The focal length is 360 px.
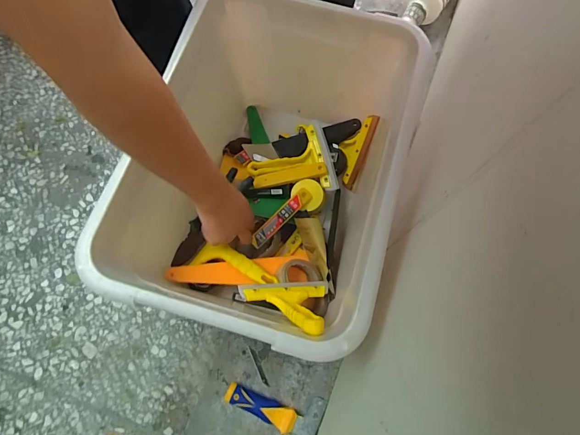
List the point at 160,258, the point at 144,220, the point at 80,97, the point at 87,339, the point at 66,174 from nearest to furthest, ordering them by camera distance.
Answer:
1. the point at 80,97
2. the point at 144,220
3. the point at 160,258
4. the point at 87,339
5. the point at 66,174

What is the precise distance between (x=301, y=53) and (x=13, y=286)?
65.1 centimetres

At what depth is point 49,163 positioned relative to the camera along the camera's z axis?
29.21 inches

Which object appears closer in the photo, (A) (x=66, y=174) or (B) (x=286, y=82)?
(B) (x=286, y=82)

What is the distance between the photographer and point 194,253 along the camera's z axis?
609mm

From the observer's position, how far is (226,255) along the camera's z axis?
58.9cm

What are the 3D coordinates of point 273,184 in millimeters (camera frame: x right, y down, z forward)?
(-28, -59, 651)

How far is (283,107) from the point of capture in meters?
0.726

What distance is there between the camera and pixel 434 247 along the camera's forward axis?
1.172ft

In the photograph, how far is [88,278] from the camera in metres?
0.406

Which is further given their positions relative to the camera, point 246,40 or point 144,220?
point 246,40

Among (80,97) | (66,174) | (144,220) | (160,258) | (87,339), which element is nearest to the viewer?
(80,97)

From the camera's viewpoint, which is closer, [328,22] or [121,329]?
[328,22]

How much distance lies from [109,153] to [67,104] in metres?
0.148

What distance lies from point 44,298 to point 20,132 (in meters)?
0.349

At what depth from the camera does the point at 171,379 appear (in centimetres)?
61.9

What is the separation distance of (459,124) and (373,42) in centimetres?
20.1

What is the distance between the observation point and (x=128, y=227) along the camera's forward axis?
1.560ft

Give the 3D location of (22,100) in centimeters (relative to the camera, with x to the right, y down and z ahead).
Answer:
(-55.7, -24.4, 78.5)

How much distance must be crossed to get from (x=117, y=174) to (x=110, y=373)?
0.378m

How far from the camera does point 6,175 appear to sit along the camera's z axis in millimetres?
737

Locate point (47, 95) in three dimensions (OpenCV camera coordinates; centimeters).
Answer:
(-50.4, -25.6, 78.3)

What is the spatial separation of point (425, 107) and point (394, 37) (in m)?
0.109
